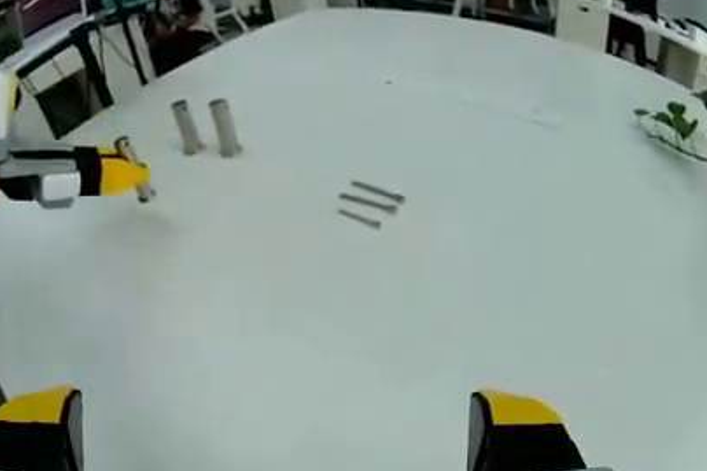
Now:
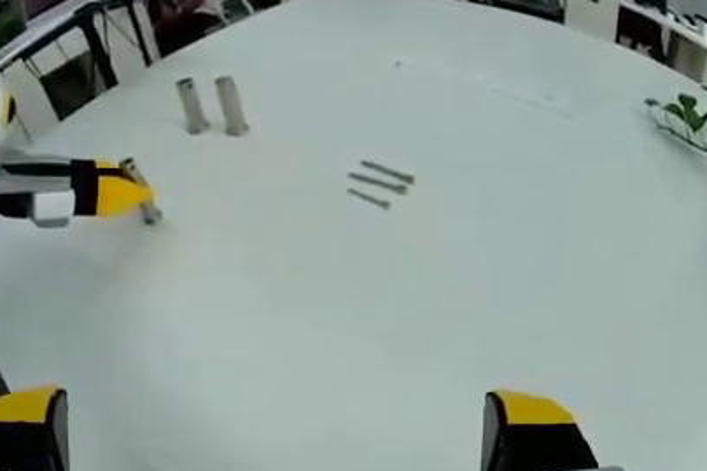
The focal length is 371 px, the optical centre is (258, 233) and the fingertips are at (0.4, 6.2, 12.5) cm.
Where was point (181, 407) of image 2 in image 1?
[178, 419]
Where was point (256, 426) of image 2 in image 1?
[249, 436]
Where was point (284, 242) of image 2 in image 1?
[277, 262]
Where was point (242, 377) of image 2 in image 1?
[236, 390]
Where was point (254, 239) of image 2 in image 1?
[248, 258]
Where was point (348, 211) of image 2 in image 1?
[339, 231]
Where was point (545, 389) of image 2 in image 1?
[531, 391]
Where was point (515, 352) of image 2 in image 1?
[502, 361]
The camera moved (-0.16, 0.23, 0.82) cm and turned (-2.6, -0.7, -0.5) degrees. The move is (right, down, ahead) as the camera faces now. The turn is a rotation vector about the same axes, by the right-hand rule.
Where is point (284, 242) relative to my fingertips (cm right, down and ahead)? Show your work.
Match in image 1: (277, 262)
Lens distortion: small
With the camera's turn undone = (277, 262) rotated by (2.6, 0.7, 0.5) degrees = (281, 245)
Parallax in x = 281 - 284 = -3 px, too small to triangulate
Estimated depth ≈ 27.1 cm
Right of the camera = (x - centre x) * depth / focal length = (284 - 258) * 27.1 / 371 = 1.9 cm
Down from the camera = (y - centre y) * depth / focal length = (242 - 233) * 27.1 / 371 = 0.7 cm
Offset = (right, down, depth) - fingertips = (1.9, 0.7, 27.1) - (0.4, 6.2, 12.5) = (1.5, -5.5, 14.6) cm
Between the fingers? no
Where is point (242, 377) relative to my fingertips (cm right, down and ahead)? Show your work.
Match in image 1: (236, 390)
Lens distortion: small
With the camera's turn undone = (236, 390) rotated by (2.6, 0.7, 0.5) degrees = (240, 370)
Parallax in y = 370 - 377 = -7 px, too small to triangulate
Estimated depth ≈ 20.2 cm
Right of the camera ≈ -0.9 cm
Down from the camera ≈ 8.3 cm
Offset = (right, down, depth) - fingertips = (-0.9, 8.3, 20.2) - (0.4, 6.2, 12.5) = (-1.3, 2.1, 7.7) cm
Between the fingers? no
